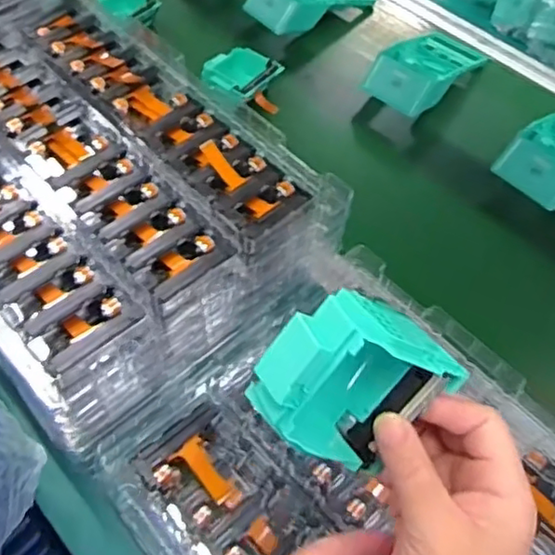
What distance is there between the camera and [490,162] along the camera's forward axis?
27.78 inches

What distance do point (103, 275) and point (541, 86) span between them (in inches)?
26.76

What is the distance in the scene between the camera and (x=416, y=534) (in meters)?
0.29

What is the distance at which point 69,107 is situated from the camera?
52.0 centimetres

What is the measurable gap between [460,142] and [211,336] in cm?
42.6

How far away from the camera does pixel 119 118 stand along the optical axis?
1.706ft

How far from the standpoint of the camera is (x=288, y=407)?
287mm

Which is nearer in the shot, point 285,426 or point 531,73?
point 285,426

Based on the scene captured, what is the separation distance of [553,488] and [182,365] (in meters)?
0.28

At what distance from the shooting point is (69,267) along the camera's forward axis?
17.12 inches

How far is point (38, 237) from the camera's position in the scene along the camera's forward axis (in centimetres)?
44.5

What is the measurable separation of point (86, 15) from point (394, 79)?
1.151 ft

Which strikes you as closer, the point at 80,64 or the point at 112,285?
the point at 112,285

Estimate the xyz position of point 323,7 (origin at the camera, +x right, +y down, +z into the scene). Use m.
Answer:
(0.060, -0.359, 0.817)

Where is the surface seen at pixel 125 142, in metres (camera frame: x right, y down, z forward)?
(-0.126, -0.112, 0.502)

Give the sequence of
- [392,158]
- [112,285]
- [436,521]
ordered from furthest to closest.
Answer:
[392,158] → [112,285] → [436,521]

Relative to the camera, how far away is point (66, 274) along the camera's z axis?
17.07 inches

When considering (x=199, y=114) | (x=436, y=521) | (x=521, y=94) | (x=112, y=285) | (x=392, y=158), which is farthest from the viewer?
(x=521, y=94)

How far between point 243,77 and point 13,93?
0.911 ft

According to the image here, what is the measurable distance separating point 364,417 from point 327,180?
0.779 feet

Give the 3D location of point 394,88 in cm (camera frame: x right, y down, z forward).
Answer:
(13.4, -22.0, 72.6)

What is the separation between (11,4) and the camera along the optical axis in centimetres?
59.2
